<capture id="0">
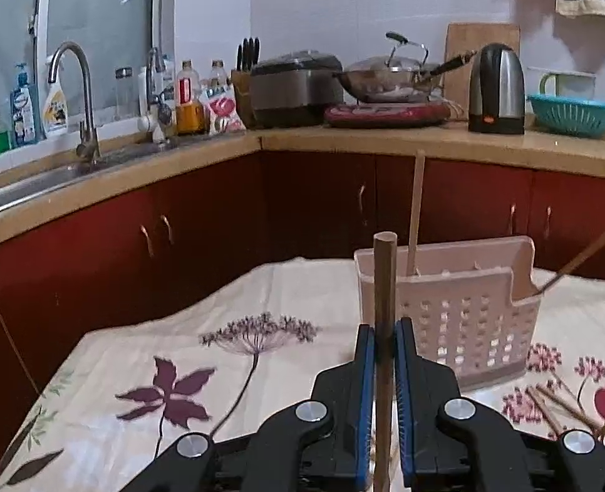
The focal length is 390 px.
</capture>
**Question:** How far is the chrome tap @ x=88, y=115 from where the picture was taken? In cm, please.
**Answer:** approx. 102.5 centimetres

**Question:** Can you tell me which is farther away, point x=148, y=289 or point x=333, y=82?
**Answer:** point x=333, y=82

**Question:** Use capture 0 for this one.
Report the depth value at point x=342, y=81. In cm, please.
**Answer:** approx. 104.7 centimetres

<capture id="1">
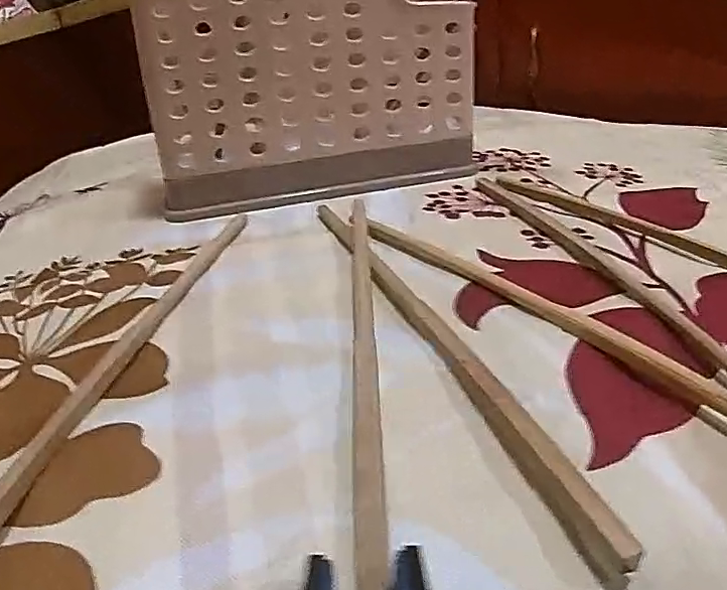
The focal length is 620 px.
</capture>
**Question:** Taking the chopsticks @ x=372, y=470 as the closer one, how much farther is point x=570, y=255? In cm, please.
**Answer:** approx. 11.4 centimetres

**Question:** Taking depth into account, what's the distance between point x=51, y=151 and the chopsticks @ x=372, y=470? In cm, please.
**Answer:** approx. 101.1 centimetres

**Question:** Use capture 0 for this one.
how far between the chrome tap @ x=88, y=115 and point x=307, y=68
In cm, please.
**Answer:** approx. 70.9 centimetres

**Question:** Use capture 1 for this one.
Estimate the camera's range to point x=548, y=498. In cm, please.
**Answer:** approx. 14.0 centimetres

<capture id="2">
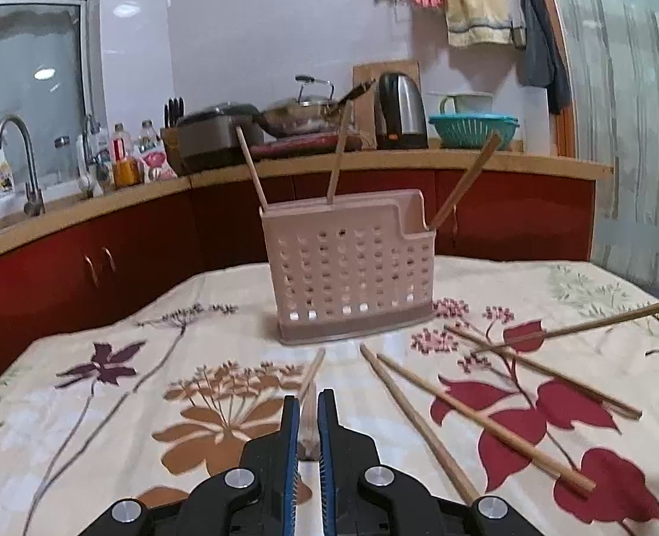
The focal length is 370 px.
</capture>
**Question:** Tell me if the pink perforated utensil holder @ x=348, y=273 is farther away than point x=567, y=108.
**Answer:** no

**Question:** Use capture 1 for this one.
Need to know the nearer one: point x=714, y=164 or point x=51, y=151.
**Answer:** point x=714, y=164

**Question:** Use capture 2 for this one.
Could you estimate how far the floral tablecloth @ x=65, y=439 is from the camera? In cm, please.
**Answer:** approx. 24.7 centimetres

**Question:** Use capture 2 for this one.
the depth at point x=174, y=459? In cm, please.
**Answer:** approx. 23.4 centimetres

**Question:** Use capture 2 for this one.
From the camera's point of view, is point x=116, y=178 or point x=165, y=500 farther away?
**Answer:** point x=116, y=178

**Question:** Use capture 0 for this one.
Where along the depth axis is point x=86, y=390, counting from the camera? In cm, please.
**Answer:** approx. 41.4 centimetres

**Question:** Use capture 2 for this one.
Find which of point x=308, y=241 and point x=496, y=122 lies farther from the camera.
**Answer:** point x=496, y=122

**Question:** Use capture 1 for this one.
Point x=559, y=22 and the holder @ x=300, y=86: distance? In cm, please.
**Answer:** approx. 51.3 centimetres

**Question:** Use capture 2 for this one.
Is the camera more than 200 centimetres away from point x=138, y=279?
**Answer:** no

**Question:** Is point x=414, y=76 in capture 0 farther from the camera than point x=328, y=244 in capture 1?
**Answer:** yes

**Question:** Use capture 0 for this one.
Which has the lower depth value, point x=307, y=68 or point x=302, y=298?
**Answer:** point x=302, y=298

